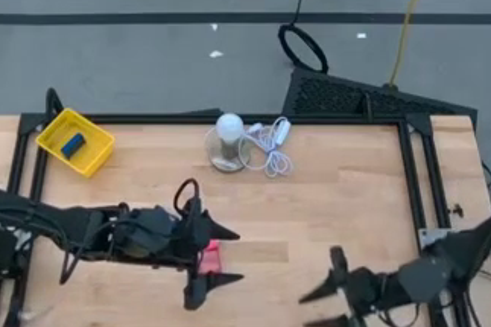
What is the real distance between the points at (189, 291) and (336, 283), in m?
0.24
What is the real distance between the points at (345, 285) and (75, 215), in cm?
44.4
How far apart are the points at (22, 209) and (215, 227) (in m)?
0.30
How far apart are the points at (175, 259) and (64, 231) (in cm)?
17.2
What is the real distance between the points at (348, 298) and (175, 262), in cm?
28.6
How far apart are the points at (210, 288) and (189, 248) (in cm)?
7.4
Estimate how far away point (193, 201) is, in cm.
80.7
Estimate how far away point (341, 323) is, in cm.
74.9
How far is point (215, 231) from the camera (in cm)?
82.5
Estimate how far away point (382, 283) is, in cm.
76.0
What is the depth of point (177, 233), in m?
0.75
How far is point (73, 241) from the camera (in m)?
0.70
